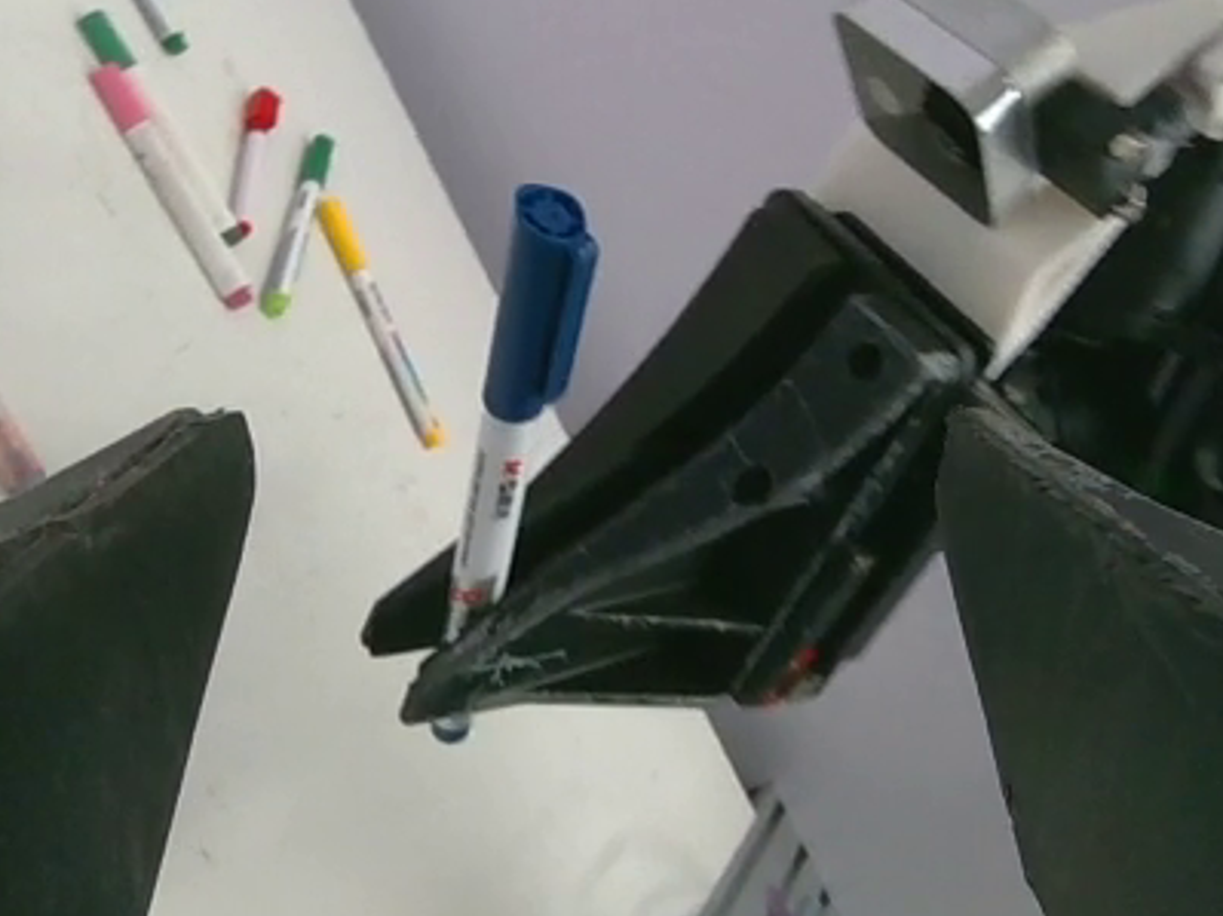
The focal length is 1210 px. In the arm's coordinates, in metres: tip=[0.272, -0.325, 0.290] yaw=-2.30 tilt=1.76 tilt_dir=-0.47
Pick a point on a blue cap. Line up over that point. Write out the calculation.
Blue cap: at (556, 252)
Where the gripper would land: left of the image
Offset right in the image ≈ -0.008 m, ignoring height (the point only appears right of the landing spot because of the viewpoint)
Offset up in the image ≈ 0.039 m
Image right, in the arm's axes = (cos(yaw), sin(yaw)) = (cos(-2.30), sin(-2.30)) = (-0.666, -0.746)
Image up, in the arm's axes = (-sin(yaw), cos(yaw)) = (0.746, -0.666)
Move = offset right × image right + offset up × image up = -0.008 × (-0.666, -0.746) + 0.039 × (0.746, -0.666) = (0.034, -0.020) m
Target = tip + move = (0.272, -0.325) + (0.034, -0.020) = (0.306, -0.345) m
Distance to move = √(0.034² + (-0.020)²) = 0.039 m
Already lined up (within 0.02 m)? 0.039 ≥ 0.02, so no
